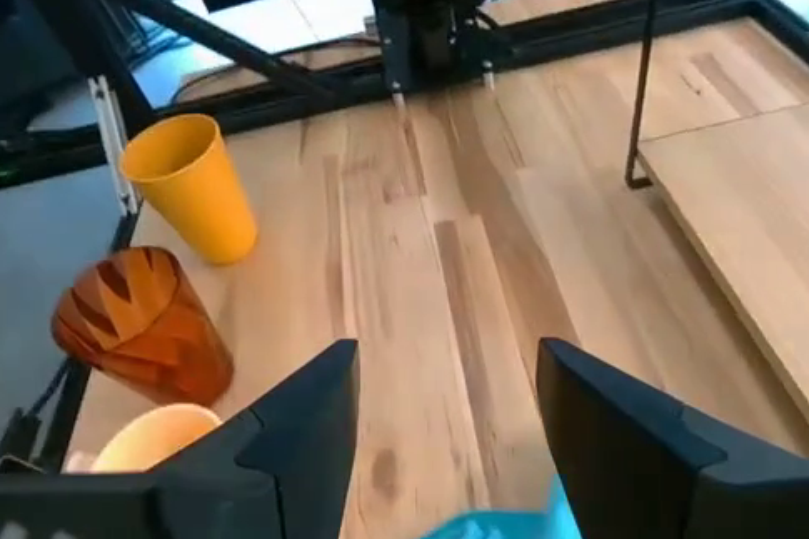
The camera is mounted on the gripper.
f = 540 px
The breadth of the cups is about 3.0 in.
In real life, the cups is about 5.6 in long.
